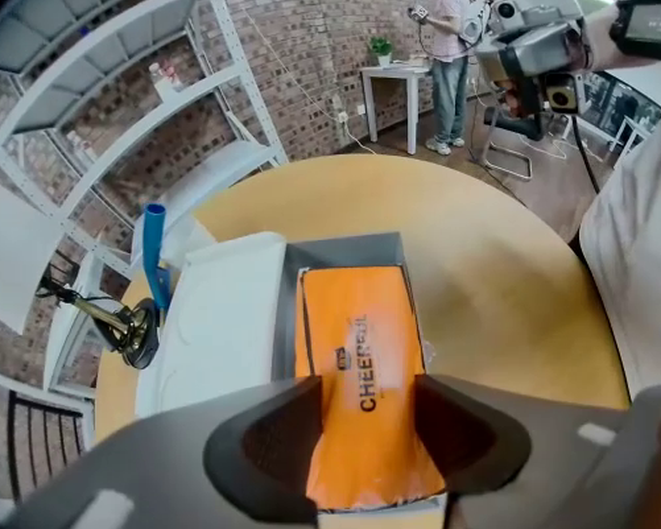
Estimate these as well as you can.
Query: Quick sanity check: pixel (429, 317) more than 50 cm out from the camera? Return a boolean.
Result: false
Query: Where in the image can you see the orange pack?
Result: (352, 329)
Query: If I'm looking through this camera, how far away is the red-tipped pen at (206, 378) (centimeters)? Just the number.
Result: no red-tipped pen in this image
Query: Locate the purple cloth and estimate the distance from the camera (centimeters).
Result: no purple cloth visible
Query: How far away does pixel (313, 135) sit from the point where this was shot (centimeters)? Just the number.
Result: 158.6
